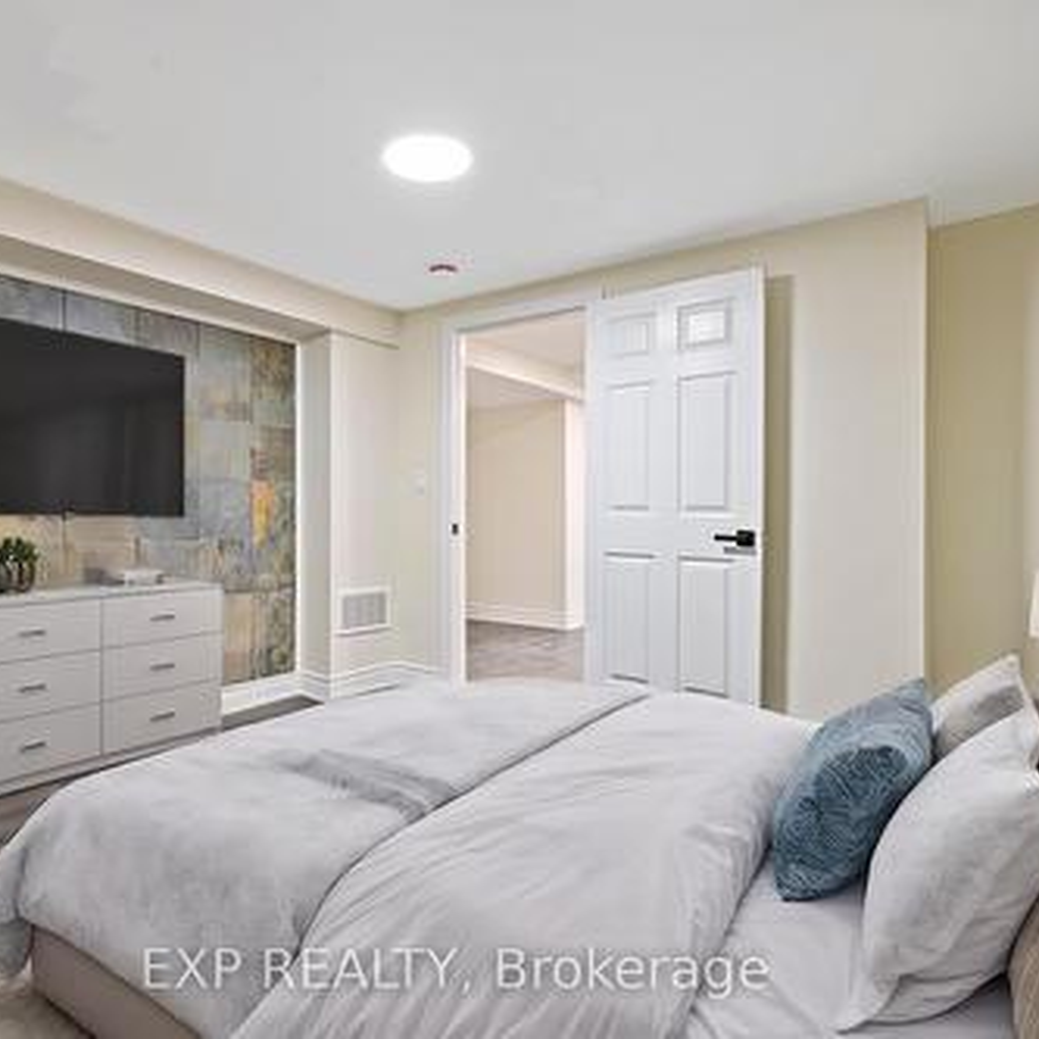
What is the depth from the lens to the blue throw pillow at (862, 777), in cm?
120.9
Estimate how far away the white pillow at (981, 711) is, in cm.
141.0
